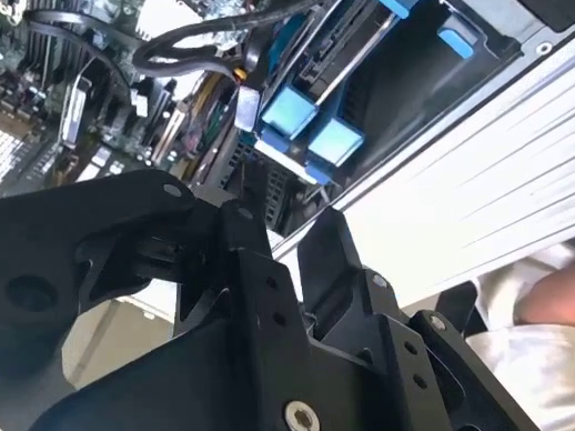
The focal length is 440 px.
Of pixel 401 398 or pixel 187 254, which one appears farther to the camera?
pixel 187 254

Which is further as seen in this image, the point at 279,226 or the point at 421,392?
the point at 279,226

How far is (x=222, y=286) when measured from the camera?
0.093 meters

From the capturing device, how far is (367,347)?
0.096m

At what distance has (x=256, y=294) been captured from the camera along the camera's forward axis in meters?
0.082

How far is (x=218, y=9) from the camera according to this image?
34.0 centimetres

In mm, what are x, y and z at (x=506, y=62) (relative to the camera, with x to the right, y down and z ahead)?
(88, -61, 179)

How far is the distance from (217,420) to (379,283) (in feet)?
0.204

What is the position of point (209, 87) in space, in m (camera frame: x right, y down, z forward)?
(-0.056, -0.092, 0.315)

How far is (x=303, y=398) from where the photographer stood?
0.066 meters

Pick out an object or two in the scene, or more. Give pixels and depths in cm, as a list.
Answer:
- white sleeve (543, 368): 60.5 cm

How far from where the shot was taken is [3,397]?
0.191ft

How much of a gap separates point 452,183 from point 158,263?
1.325 feet

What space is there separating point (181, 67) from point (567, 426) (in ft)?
2.101

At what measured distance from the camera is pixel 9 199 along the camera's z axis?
0.076 m

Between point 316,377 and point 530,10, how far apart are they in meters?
0.153

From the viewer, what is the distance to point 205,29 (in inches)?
7.91

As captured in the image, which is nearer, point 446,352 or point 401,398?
point 401,398
